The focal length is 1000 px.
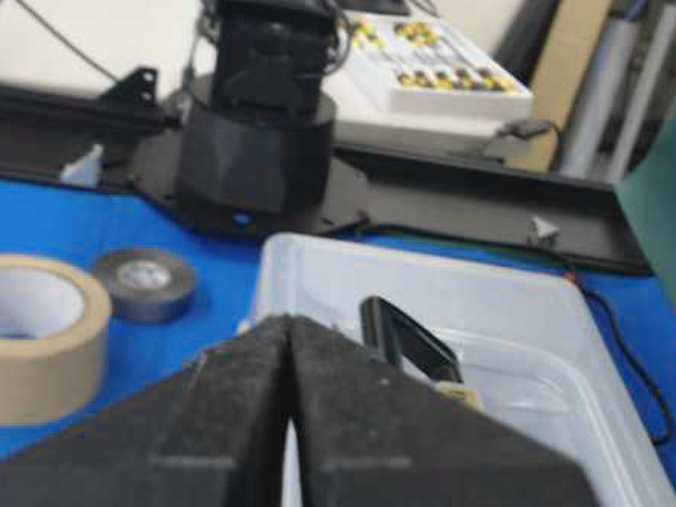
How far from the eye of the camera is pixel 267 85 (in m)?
0.704

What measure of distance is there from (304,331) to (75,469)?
6.4 cm

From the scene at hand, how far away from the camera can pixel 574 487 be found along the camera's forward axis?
0.084 m

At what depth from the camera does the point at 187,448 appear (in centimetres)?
9.2

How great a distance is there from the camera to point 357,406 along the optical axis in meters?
0.106

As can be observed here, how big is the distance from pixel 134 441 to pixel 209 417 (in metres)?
0.011

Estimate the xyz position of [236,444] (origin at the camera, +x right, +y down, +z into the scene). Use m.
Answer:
(-0.010, 0.019, 0.095)

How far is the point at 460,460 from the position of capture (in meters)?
0.089

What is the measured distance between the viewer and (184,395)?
10.9cm

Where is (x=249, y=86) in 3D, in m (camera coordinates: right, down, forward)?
(-0.062, -0.117, 0.704)

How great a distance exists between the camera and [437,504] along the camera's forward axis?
81 millimetres

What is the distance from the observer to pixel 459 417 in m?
0.102

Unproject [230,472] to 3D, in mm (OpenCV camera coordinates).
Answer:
(-9, 19, 87)

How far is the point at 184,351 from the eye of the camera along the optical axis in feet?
2.000
